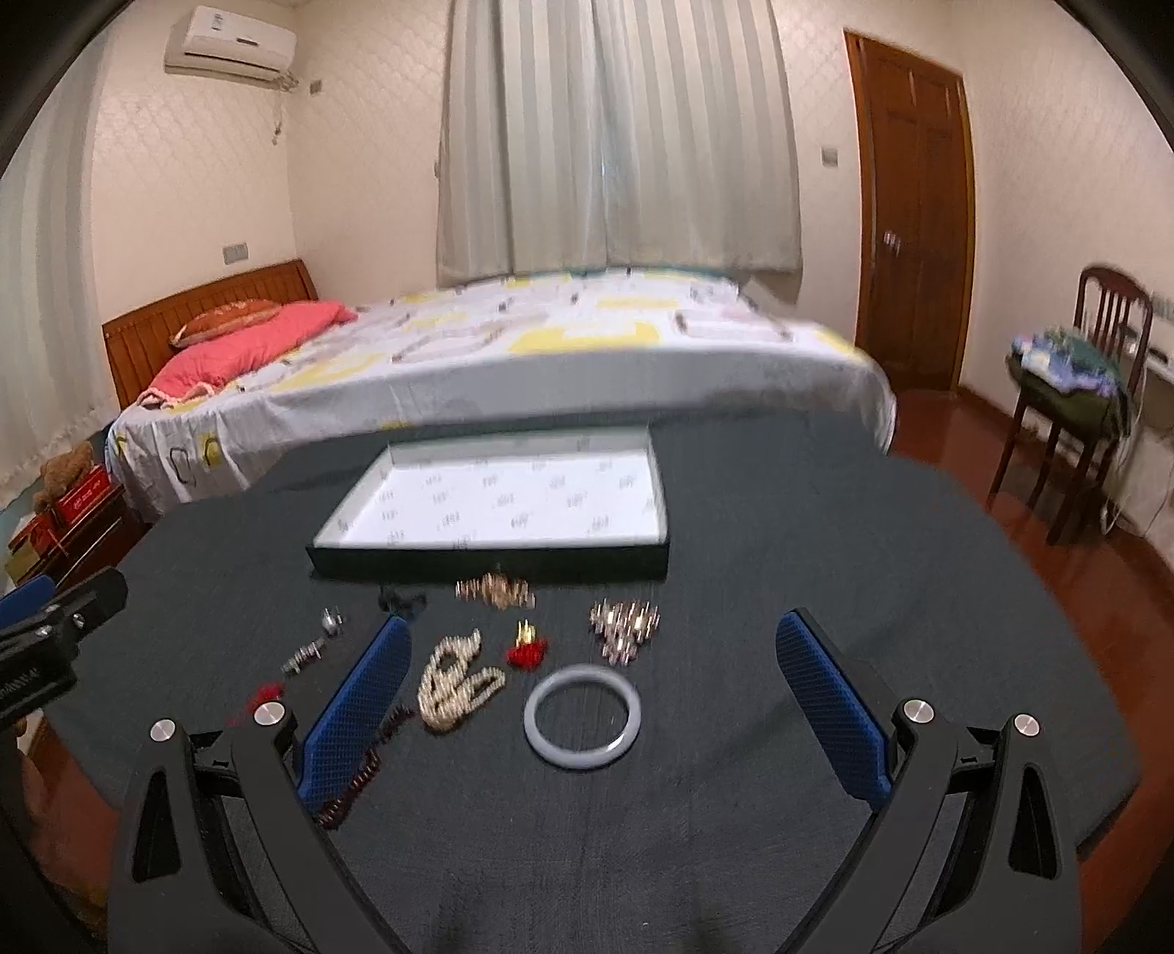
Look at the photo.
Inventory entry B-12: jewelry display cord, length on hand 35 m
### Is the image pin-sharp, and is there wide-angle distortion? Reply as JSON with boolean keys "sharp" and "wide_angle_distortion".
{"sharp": false, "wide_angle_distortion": true}

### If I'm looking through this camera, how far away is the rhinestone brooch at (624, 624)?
293 mm.

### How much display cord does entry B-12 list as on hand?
Entry B-12 lists 35 m of display cord on hand.

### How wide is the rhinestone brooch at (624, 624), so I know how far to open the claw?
41 mm.

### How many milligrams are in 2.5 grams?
There are 2,500 milligrams in 2.5 grams.

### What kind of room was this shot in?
A bedroom

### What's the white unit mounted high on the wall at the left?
An air conditioner

